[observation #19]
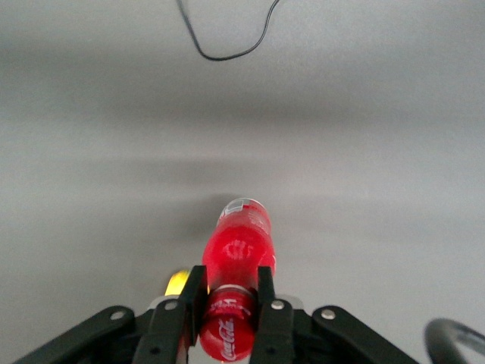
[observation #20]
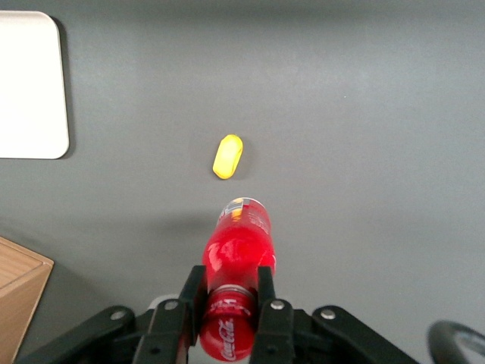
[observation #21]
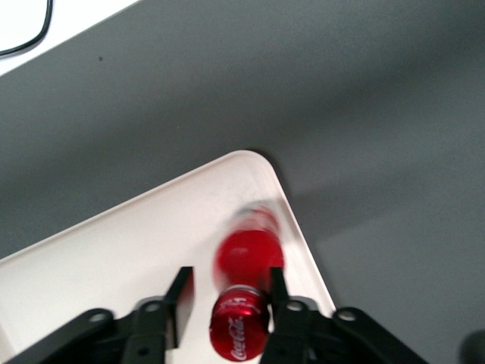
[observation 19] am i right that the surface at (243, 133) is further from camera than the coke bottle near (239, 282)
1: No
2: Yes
2: Yes
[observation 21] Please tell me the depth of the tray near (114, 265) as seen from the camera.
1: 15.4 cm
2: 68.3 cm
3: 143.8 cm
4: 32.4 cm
4: 32.4 cm
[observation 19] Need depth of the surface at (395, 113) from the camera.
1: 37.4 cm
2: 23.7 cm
1: 37.4 cm
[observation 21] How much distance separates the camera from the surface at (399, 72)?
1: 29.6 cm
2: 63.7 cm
1: 29.6 cm
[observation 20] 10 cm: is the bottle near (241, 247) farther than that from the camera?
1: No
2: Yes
2: Yes
